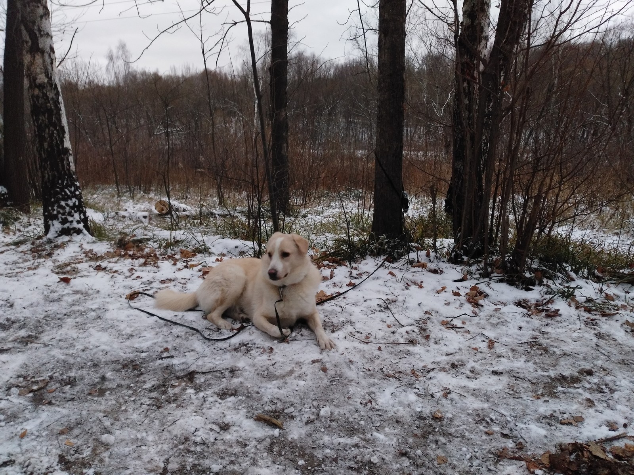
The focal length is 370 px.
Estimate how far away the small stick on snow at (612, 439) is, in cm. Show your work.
Opposite edges: (594, 442), (627, 434)
Physical size ≈ 19.5 cm
Size in the image = √((627 - 594)² + (442 - 434)²) = 34 px
Depth = focal length · physical size / size in the image = 370 · 19.5 / 34 = 212.2 cm
